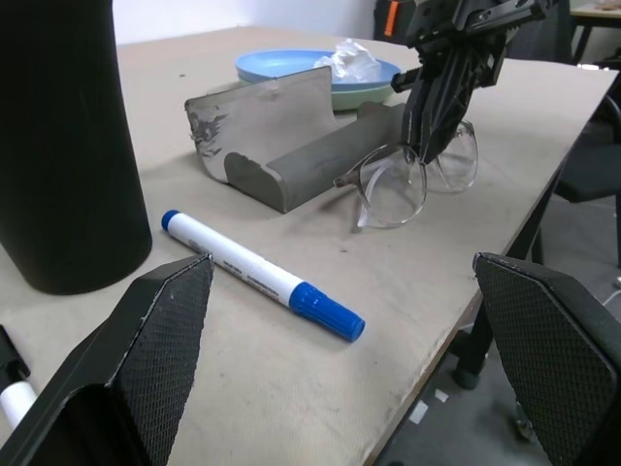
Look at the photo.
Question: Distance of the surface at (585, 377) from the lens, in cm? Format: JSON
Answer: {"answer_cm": 6.1}

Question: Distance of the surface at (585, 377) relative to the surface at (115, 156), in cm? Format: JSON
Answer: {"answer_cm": 16.4}

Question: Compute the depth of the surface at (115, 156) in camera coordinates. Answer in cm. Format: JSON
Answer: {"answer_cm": 15.4}

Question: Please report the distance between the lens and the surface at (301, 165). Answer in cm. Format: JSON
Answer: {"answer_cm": 22.5}

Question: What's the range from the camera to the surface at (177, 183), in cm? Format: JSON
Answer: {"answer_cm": 25.5}

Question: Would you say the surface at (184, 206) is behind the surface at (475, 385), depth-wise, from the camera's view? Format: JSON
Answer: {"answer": false}

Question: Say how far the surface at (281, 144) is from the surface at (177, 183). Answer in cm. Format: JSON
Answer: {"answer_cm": 8.8}

